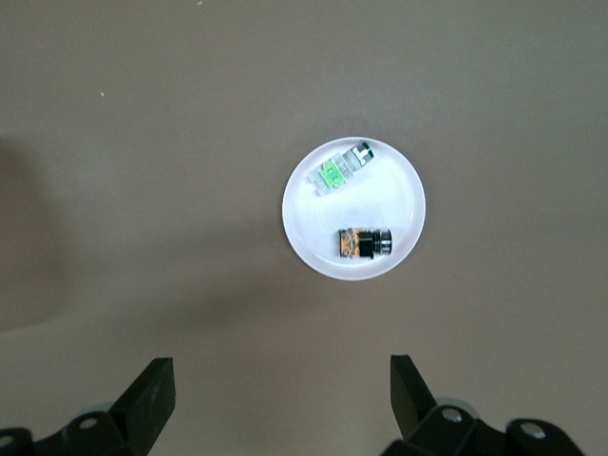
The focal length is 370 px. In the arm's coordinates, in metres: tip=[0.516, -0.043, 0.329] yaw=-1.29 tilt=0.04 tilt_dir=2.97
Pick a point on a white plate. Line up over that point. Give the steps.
White plate: pixel (383, 199)
Going straight down, the gripper lands at: (299, 237)
Gap right in the image ≈ 0.111 m
Gap up in the image ≈ 0.048 m
Image right, in the arm's axes = (cos(yaw), sin(yaw)) = (cos(-1.29), sin(-1.29)) = (0.277, -0.961)
Image up, in the arm's axes = (-sin(yaw), cos(yaw)) = (0.961, 0.277)
Move = gap right · image right + gap up · image up = 0.111 · (0.277, -0.961) + 0.048 · (0.961, 0.277) = (0.077, -0.093) m
Target = tip + move = (0.516, -0.043) + (0.077, -0.093) = (0.593, -0.136) m
Distance to move = √(0.077² + (-0.093)²) = 0.121 m
Lined up before moving (within 0.02 m)? 0.121 ≥ 0.02, so no
